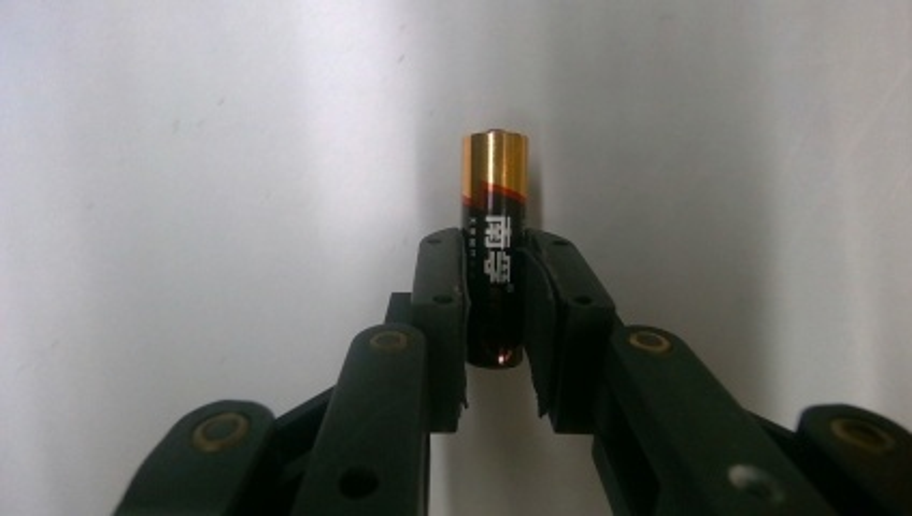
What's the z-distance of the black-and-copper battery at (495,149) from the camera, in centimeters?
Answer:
8.1 cm
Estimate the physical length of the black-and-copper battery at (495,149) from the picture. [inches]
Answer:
1.7 in
